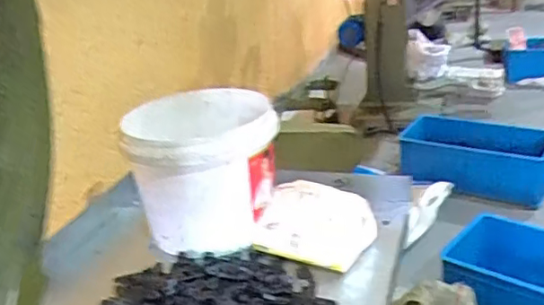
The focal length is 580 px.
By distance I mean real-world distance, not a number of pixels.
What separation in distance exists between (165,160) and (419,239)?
153.1 centimetres

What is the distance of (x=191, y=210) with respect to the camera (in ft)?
2.161

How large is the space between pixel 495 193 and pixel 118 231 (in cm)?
184.2

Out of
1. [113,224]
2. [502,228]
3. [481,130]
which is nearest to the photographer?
[113,224]

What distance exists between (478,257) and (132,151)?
1.330 metres

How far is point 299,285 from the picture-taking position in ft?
2.016

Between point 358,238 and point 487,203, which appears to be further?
point 487,203

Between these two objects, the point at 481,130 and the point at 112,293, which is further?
the point at 481,130

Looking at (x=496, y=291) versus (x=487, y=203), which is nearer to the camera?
(x=496, y=291)

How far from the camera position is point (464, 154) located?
2.376 meters

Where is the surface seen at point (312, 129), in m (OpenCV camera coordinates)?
(0.127, -0.071, 1.805)

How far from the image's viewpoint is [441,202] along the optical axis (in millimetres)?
2173

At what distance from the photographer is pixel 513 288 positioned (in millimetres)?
1576

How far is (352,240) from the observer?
0.641 m

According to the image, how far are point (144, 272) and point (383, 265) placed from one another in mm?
273

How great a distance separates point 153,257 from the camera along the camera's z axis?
0.701 m

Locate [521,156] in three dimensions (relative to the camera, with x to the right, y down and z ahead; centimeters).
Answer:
(99.8, 1.6, 232.0)

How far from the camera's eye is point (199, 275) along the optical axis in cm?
62.0

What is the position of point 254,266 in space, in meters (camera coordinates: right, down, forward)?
(-0.020, 0.129, 0.655)

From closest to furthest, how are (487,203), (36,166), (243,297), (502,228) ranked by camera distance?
(36,166)
(243,297)
(502,228)
(487,203)

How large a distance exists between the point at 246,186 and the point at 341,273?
14.4 centimetres

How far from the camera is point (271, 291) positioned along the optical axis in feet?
1.969

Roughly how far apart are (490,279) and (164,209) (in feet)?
3.945
